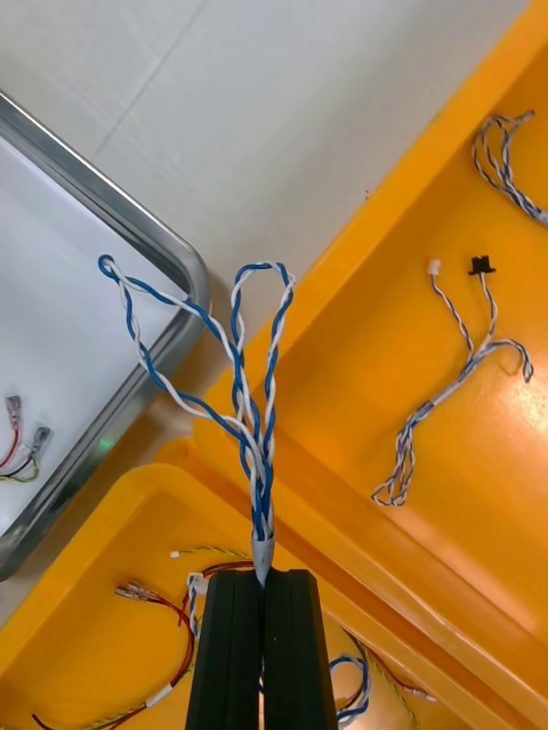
measured depth of pixel (275,229) (centimeters) = 26.8
pixel (290,455) z distance from camera (centimeters) = 26.8
pixel (376,432) → pixel (523,319) length (centimeters) = 10.9
pixel (376,432) depth value (centimeters) = 27.9
pixel (83,131) to pixel (514,428) straight line (centimeters) = 31.5
